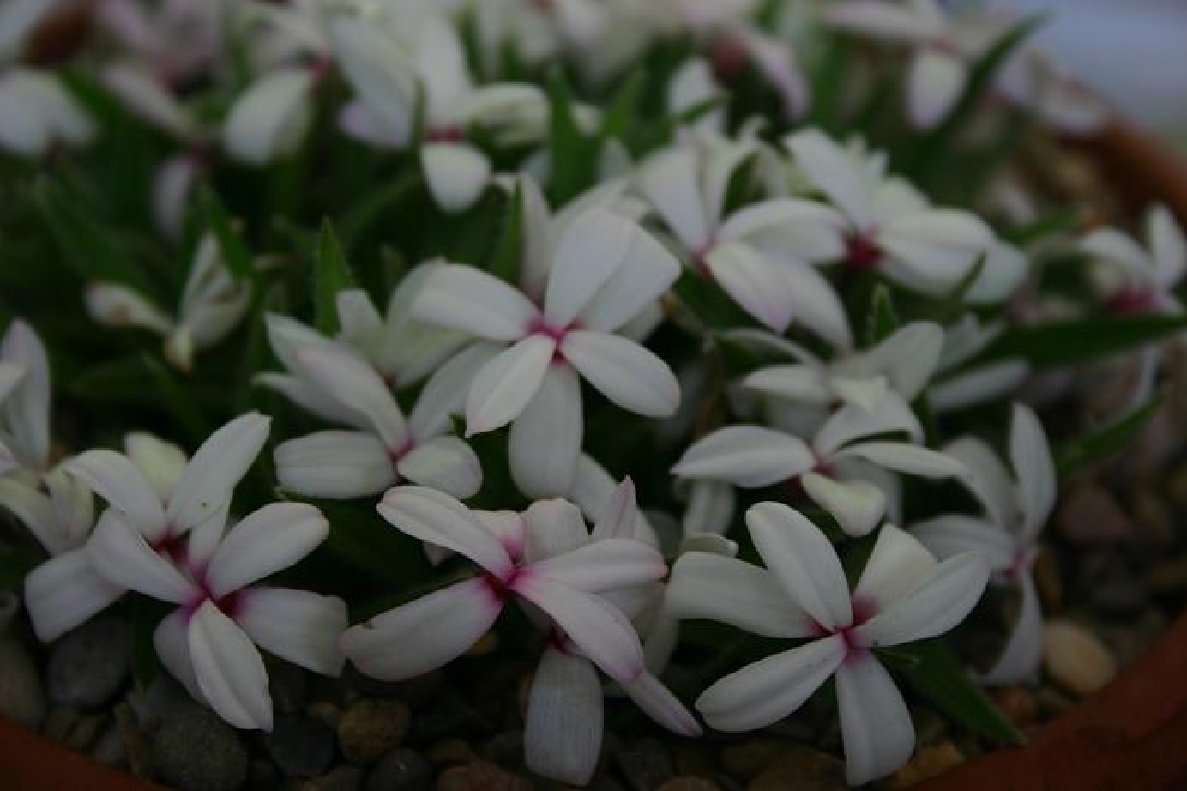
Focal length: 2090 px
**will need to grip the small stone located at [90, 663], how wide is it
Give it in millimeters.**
10

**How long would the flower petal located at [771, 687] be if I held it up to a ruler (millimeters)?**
14

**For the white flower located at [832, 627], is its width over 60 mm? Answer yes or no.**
No.

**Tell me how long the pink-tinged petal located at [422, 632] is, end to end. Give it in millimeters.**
14

